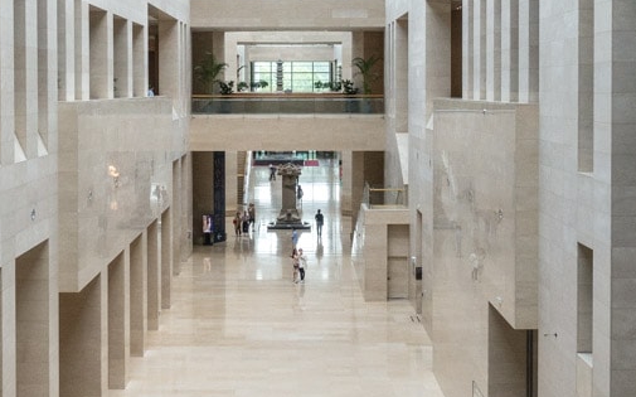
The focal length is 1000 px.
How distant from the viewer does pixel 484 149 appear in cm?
1650

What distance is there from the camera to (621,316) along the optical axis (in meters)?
11.4

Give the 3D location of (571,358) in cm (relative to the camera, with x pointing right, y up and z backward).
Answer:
(319, -200, -1297)

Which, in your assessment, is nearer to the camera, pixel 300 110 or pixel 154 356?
pixel 154 356

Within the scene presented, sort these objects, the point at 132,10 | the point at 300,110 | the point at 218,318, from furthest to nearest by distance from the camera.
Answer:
the point at 300,110
the point at 218,318
the point at 132,10

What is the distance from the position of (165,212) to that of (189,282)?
4.66m

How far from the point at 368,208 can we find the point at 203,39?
17023 mm

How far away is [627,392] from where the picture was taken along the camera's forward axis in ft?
37.7

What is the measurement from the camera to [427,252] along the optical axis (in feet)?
85.0

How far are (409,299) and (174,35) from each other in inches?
453

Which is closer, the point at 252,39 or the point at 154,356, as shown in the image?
the point at 154,356

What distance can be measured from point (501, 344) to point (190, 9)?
23.2 meters

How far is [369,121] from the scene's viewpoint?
121 ft

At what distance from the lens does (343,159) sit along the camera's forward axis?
54.5m

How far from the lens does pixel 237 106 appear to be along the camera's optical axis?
37121 mm

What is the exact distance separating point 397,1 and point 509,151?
18.5 m

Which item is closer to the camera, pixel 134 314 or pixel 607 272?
pixel 607 272

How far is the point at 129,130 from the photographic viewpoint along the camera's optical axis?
20096 millimetres

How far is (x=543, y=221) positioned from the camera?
1413cm

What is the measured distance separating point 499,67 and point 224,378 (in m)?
9.38

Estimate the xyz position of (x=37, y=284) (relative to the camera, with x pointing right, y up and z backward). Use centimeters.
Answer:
(-430, -130, -1536)

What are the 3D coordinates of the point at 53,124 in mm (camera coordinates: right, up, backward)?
(-4195, 1182, -15743)

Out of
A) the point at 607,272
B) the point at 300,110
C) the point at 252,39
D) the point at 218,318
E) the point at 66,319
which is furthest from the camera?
the point at 252,39
